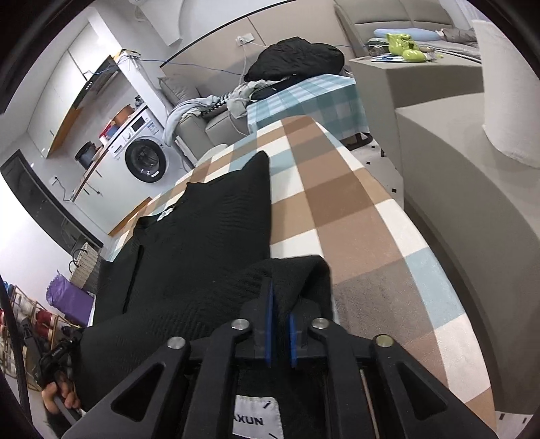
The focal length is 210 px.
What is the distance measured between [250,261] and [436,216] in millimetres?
241

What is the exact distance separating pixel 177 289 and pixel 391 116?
0.708 meters

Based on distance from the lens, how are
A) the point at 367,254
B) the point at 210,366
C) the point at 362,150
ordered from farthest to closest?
1. the point at 362,150
2. the point at 367,254
3. the point at 210,366

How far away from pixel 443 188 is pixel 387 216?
83mm

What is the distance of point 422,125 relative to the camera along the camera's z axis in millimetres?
156

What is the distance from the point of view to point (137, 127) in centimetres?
150.8

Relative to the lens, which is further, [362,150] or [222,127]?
[222,127]

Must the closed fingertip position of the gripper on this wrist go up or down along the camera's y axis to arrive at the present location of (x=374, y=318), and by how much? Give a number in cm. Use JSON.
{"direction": "down", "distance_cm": 2.8}

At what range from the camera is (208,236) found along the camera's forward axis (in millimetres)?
270

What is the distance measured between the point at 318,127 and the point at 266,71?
58.18 inches

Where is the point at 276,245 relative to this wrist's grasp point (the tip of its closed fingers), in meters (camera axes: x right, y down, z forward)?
(0.000, -0.024, 0.094)

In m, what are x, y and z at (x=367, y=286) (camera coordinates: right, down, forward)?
(0.074, 0.043, 0.152)

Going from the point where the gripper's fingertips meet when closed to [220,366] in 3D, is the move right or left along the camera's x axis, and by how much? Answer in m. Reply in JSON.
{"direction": "left", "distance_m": 0.020}

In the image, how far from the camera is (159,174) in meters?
1.854

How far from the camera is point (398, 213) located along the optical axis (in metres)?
0.176

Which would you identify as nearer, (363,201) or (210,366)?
(210,366)

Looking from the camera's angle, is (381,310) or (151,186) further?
(151,186)

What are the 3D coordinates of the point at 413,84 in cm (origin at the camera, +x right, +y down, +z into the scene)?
(41.4, -44.5, 38.8)

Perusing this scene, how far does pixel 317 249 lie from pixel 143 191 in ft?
8.334

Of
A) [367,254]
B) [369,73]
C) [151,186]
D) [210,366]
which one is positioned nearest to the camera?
[210,366]

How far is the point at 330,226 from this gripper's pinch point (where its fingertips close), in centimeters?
10.4

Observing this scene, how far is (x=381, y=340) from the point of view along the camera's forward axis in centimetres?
6.6

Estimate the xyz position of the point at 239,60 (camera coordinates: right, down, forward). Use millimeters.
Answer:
(-423, -2025, 1750)

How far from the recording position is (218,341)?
0.229 feet

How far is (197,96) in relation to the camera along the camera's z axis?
1.754 metres

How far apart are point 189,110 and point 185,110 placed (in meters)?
0.034

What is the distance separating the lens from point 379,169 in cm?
84.8
